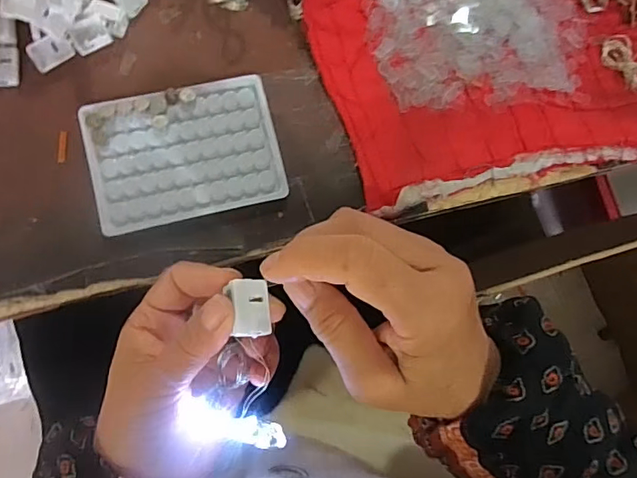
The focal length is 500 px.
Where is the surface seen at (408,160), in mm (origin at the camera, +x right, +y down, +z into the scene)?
(66, -59, 374)

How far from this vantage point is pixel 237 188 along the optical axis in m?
0.355

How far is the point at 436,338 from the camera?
0.676 ft

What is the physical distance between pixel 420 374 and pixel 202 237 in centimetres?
19.2

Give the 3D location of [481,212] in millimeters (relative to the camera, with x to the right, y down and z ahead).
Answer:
(342, -57, 1059)

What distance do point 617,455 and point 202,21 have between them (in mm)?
386

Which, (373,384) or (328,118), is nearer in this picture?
(373,384)

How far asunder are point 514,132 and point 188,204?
0.254 m

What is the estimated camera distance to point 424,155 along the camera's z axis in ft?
1.234

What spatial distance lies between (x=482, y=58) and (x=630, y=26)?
0.135 metres

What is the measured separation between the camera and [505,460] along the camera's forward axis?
24.5cm

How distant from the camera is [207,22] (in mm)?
374

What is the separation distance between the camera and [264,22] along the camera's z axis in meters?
0.380

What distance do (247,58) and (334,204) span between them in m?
0.129

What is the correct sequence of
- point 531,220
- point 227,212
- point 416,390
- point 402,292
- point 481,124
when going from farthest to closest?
point 531,220 → point 481,124 → point 227,212 → point 416,390 → point 402,292

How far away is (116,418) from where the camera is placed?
0.248 metres

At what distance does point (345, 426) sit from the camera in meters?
0.412

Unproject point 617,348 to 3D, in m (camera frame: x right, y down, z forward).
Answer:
(0.597, 0.218, 1.012)

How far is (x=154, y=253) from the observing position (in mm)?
340

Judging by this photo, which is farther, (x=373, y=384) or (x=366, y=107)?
(x=366, y=107)

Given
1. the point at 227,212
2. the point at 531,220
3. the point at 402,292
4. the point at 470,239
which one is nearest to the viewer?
the point at 402,292

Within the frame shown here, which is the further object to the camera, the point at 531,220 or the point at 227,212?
the point at 531,220

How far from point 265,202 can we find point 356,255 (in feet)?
0.586
